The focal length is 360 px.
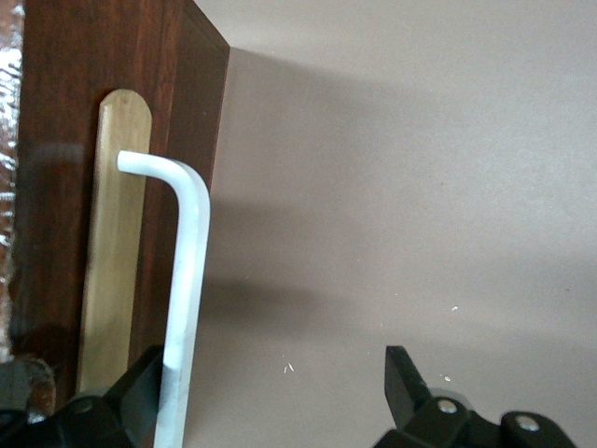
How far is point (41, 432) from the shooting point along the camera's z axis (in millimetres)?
99

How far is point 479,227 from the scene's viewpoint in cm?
25.5

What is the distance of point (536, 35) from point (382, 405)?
0.930 ft

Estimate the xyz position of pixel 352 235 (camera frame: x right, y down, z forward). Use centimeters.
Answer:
(3.8, 0.6, 26.9)

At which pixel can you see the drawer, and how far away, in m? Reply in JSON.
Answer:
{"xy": [139, 112], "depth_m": 0.149}

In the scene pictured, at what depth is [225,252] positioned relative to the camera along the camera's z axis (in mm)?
286

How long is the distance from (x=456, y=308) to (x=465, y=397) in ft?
0.22

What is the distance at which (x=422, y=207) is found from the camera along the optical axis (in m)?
0.26

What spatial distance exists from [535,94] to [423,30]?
8.8 centimetres

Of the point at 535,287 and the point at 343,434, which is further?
the point at 343,434

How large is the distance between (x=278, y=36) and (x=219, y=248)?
0.542 ft

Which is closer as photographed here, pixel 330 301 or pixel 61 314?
pixel 61 314

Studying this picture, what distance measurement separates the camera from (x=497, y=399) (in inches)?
10.39

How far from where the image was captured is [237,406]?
0.973ft

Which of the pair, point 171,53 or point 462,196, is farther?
point 462,196

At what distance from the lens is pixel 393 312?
270mm

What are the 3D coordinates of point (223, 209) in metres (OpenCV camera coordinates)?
(-0.061, -0.014, 0.282)

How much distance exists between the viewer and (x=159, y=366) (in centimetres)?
13.6
